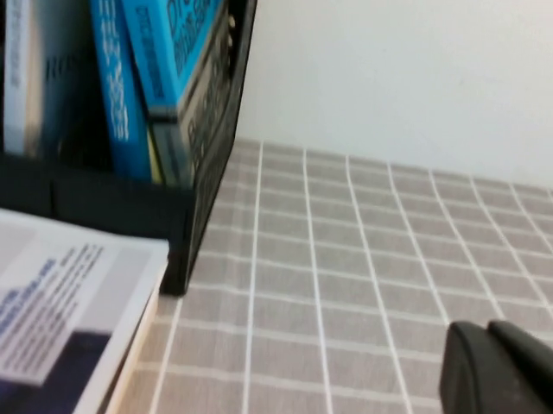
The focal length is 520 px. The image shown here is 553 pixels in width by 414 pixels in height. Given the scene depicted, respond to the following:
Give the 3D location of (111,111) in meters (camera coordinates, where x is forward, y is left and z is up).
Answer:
(0.331, 0.102, 0.067)

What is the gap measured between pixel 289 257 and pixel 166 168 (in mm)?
127

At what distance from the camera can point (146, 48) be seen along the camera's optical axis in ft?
1.024

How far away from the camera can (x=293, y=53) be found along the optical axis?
1.838ft

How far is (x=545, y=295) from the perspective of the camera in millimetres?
470

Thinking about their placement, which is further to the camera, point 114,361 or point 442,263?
point 442,263

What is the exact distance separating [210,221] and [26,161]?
176 mm

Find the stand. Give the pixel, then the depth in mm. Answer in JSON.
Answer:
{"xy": [130, 206], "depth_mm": 323}

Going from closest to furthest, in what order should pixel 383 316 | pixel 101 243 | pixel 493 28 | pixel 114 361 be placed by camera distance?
pixel 114 361 → pixel 101 243 → pixel 383 316 → pixel 493 28

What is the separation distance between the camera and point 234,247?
431 millimetres

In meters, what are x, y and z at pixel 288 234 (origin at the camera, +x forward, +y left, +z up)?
(0.464, -0.012, -0.014)

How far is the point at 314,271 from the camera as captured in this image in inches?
16.79

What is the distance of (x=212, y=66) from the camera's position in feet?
1.401

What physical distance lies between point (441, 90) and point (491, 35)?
0.238ft

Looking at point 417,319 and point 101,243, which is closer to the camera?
point 101,243

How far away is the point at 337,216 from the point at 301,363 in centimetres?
19.7

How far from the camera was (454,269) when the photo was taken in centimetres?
47.2

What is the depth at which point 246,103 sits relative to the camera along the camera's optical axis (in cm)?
59.0
